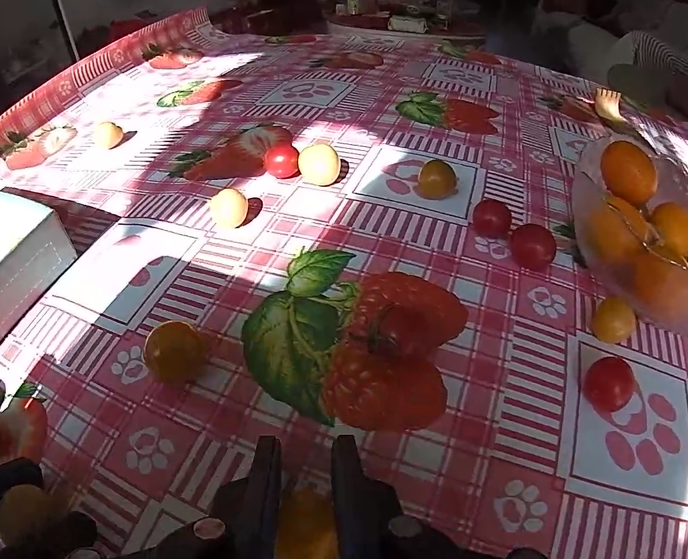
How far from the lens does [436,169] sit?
211 mm

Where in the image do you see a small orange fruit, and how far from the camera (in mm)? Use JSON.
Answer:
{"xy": [306, 528], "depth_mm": 99}

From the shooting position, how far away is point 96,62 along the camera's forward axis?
38.5 cm

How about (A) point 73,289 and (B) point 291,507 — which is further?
(A) point 73,289

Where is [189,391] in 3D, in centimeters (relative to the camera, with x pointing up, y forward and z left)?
(-4.0, 13.9, 5.7)

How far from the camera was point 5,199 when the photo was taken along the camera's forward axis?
0.656ft

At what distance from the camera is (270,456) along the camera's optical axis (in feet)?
0.337

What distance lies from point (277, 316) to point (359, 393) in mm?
48

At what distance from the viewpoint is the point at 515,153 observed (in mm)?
267

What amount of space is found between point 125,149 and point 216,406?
26.1 cm

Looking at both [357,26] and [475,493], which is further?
[357,26]

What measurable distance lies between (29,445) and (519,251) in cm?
23.0

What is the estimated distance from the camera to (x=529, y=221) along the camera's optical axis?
0.210 meters

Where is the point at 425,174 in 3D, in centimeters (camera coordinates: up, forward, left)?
(5.7, 21.4, -4.4)

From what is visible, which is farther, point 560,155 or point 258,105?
point 258,105

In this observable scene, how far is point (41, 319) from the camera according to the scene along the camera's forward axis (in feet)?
0.544

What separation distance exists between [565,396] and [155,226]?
0.705ft

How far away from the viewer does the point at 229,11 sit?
267.7 cm
